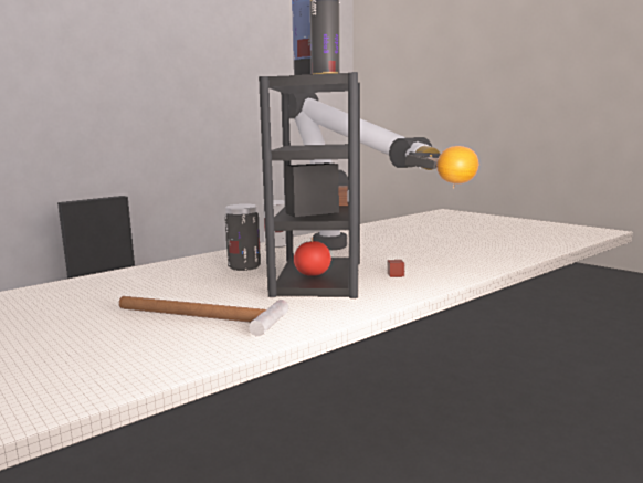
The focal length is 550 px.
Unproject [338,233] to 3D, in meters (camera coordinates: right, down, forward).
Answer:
(0.044, -0.020, 1.454)

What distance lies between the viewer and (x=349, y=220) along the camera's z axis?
3.306ft

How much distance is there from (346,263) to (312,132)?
40.6 centimetres

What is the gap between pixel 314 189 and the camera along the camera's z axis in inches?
42.39

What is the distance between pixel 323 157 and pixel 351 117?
0.086m

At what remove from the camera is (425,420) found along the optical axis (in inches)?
68.44

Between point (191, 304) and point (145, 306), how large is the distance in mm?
93

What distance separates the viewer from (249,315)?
0.902 m

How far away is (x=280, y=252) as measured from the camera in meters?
1.422

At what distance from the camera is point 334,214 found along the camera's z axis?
42.76 inches

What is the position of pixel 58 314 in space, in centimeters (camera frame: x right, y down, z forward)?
(-48.3, 13.3, 96.8)

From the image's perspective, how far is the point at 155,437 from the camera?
5.382 ft

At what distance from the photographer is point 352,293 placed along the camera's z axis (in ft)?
3.391

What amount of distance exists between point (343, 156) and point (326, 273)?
10.76 inches

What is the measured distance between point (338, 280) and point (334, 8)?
0.503m

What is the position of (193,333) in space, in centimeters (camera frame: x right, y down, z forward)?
(-20.8, 14.9, 87.2)

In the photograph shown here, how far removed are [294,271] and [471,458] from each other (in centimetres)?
81.4

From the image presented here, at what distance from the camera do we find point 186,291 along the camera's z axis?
1.098 m
